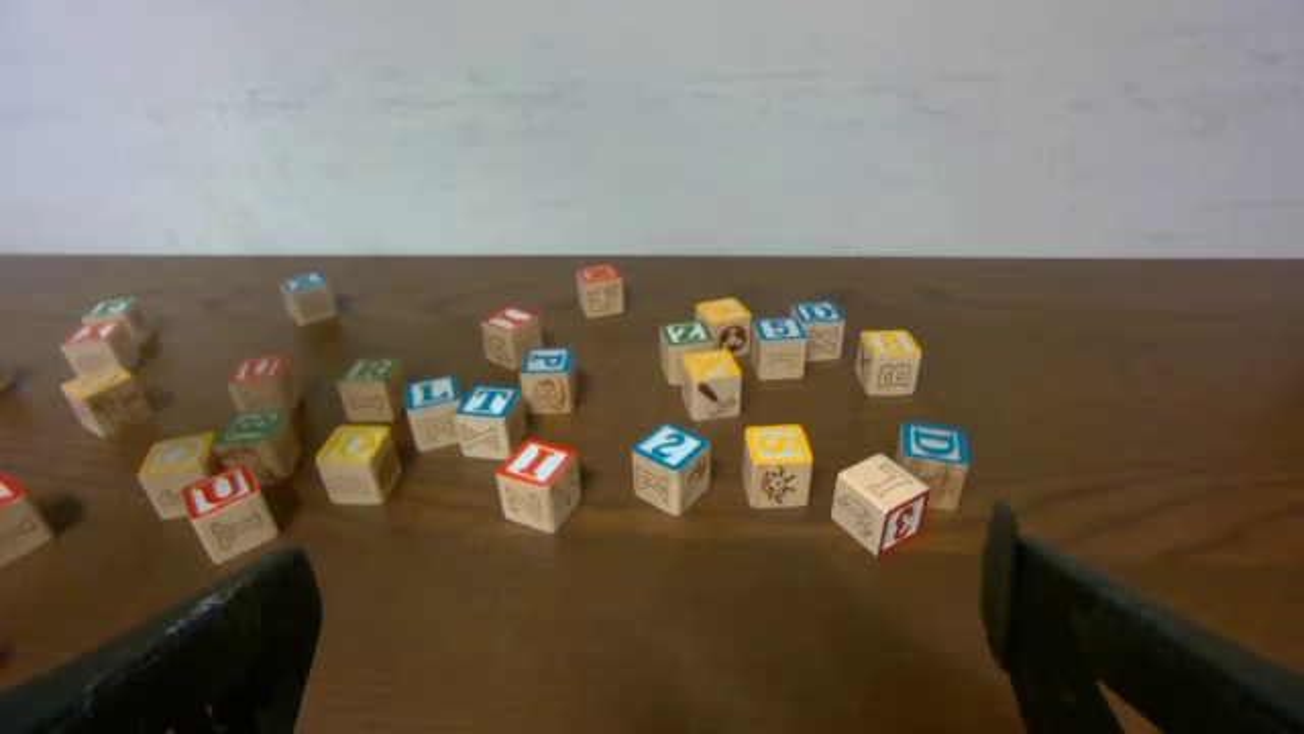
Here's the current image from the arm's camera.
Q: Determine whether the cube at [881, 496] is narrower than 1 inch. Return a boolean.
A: False
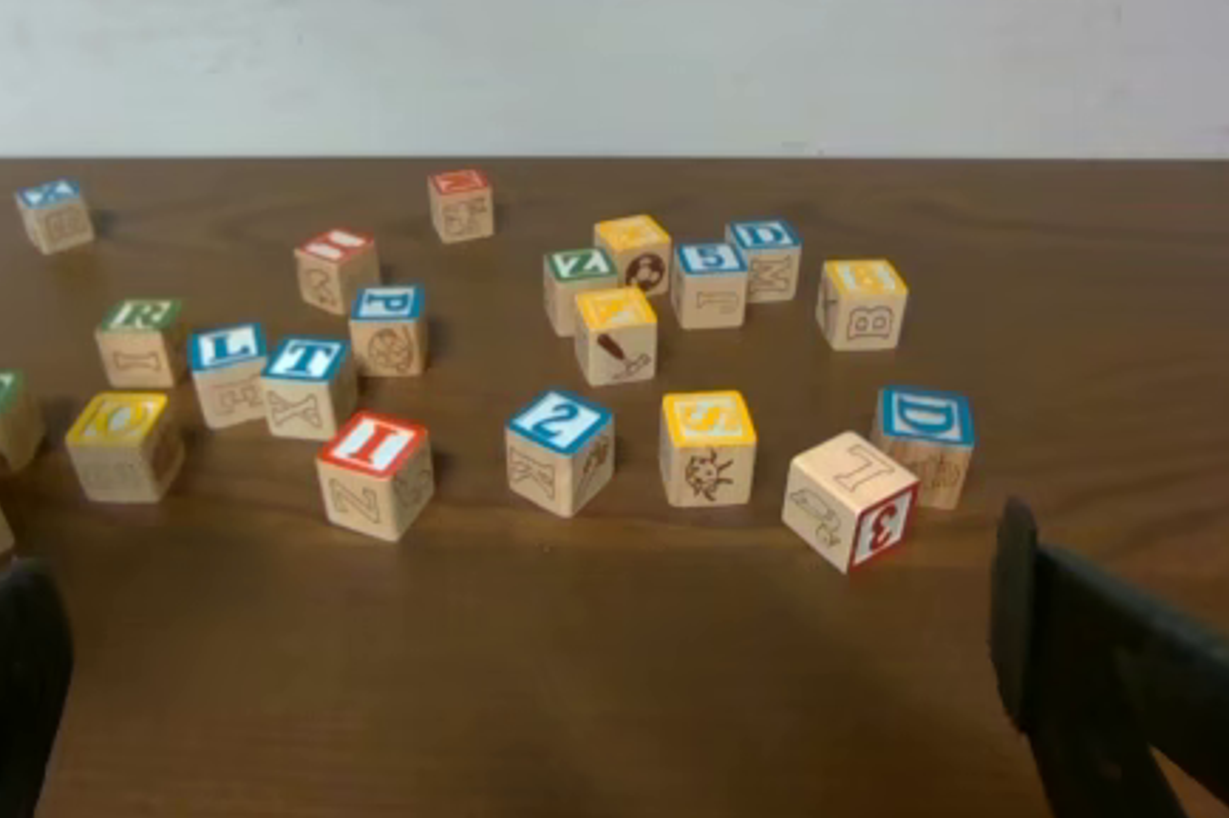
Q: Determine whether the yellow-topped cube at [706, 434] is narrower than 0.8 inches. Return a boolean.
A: False
